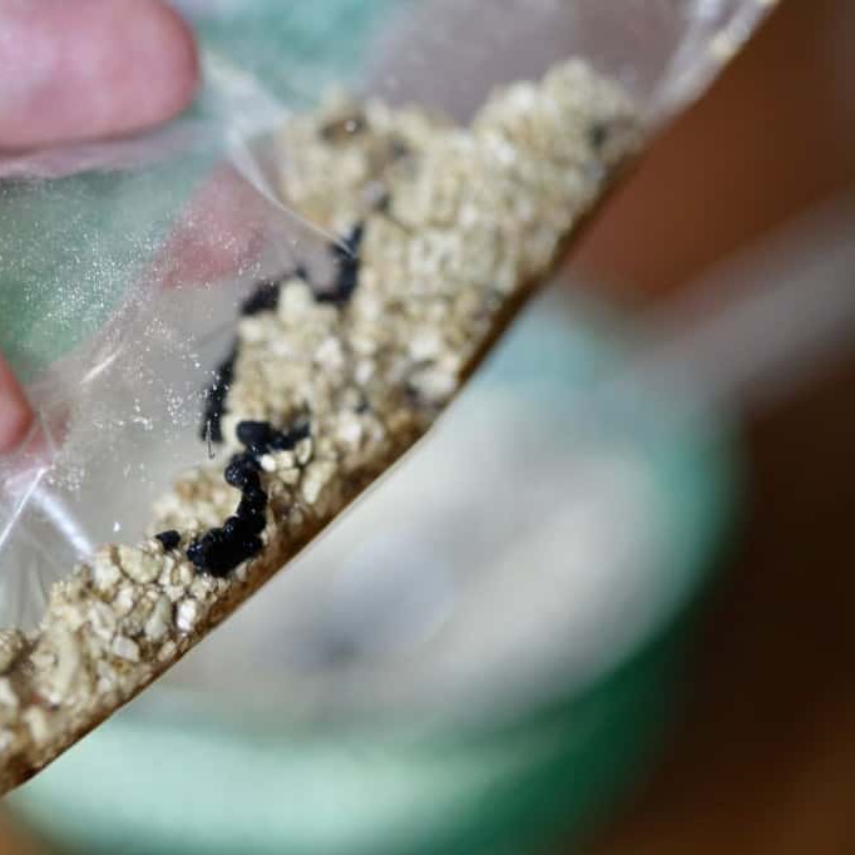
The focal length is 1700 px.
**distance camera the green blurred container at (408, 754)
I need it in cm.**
It's roughly 26cm from the lens.

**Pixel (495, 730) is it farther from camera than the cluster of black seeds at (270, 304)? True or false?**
true

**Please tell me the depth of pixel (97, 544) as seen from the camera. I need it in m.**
I'd say 0.17m.

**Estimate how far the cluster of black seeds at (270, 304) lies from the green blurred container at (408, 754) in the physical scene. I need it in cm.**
It comes to 10cm.

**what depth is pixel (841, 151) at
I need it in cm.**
Roughly 34cm from the viewpoint.

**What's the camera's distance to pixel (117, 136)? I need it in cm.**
The camera is 20cm from pixel (117, 136).

